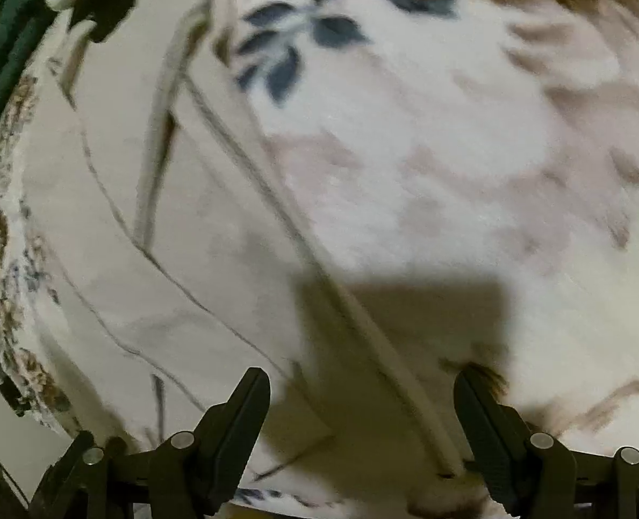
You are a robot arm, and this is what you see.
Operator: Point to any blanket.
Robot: (498, 164)
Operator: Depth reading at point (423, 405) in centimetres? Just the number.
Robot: 13.4
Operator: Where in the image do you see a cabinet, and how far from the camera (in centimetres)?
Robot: No cabinet in view
